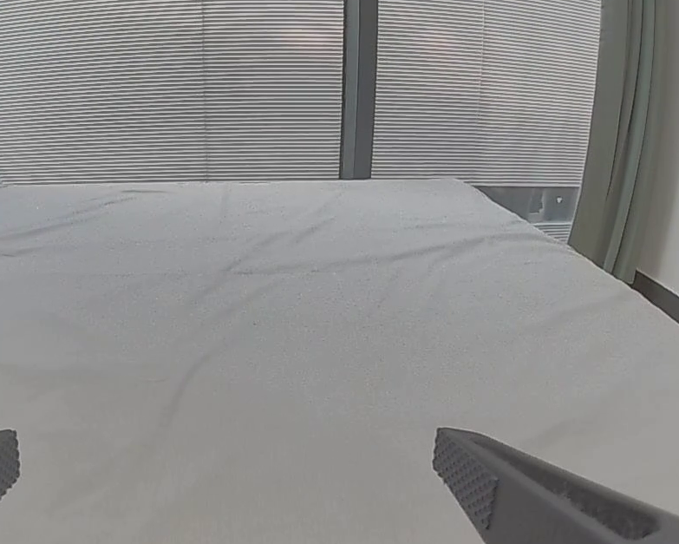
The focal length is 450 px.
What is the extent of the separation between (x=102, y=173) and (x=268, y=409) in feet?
4.109

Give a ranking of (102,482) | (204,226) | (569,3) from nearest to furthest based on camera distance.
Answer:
(102,482) → (204,226) → (569,3)

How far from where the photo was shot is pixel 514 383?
0.574 m

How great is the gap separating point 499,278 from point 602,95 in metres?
1.096

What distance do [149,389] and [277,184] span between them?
0.985 meters

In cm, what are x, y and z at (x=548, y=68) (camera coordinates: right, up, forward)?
(79.1, 70.0, 152.1)

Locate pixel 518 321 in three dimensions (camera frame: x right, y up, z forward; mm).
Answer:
(285, -80, 722)

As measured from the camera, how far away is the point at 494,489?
0.087m

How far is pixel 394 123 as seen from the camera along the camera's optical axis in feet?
4.870

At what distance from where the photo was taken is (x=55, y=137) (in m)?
1.283

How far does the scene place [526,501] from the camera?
0.256 feet

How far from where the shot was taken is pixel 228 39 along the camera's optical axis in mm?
1331

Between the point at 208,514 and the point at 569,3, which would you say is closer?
the point at 208,514

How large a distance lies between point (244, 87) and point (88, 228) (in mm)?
766

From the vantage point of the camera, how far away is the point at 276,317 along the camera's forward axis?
0.677m

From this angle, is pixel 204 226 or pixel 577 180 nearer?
pixel 204 226

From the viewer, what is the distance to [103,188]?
4.038 feet

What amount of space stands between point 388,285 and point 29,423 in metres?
0.594

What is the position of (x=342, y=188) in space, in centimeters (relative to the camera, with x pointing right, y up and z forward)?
(1.2, 24.9, 135.5)

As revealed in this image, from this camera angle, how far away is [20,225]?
903 millimetres

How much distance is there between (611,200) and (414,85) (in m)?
0.868

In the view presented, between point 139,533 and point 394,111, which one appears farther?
point 394,111

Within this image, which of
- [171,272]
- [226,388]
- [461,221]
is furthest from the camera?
[461,221]
